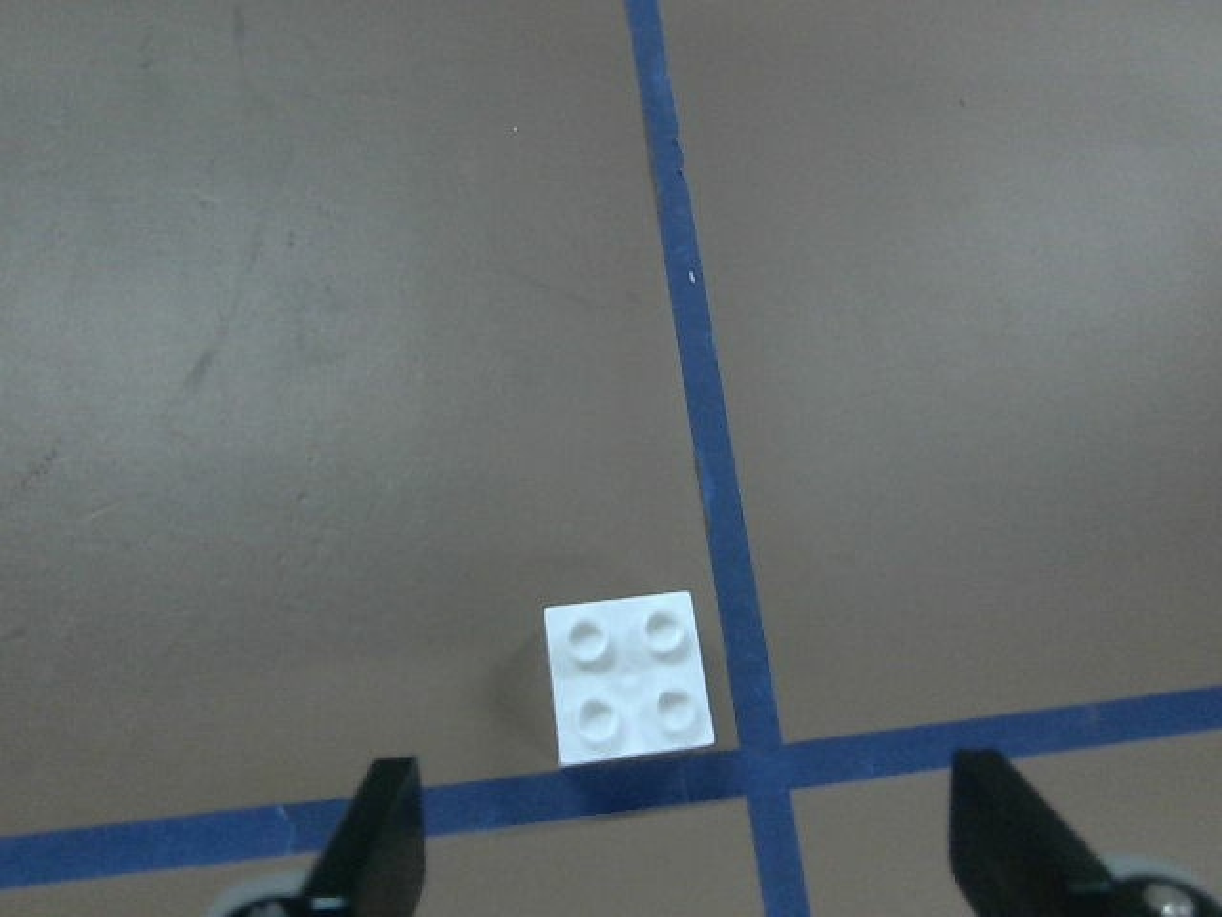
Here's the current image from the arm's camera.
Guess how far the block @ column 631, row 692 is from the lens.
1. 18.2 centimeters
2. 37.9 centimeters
1
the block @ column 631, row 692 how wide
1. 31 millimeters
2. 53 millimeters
1
